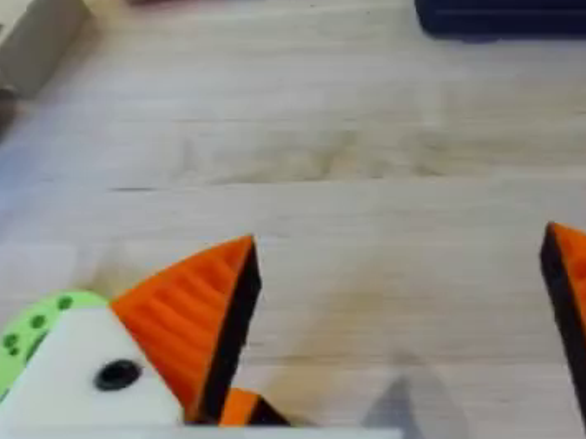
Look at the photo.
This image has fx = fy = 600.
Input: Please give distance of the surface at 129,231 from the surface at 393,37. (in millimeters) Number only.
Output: 265
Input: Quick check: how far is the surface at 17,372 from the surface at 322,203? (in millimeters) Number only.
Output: 220
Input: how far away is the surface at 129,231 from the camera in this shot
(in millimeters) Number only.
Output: 467
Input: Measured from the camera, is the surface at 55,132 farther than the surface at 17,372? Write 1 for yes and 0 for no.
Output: 1
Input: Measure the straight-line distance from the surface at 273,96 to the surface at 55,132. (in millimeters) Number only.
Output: 185
